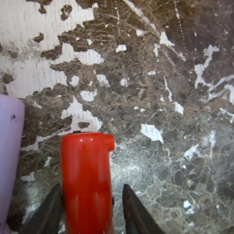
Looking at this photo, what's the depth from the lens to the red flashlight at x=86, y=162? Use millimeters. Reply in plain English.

Maybe 82 millimeters.

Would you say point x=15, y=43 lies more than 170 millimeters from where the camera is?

no

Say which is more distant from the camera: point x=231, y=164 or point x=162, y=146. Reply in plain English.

Point x=231, y=164 is further away.

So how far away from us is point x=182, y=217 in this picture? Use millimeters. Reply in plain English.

Close to 149 millimeters.

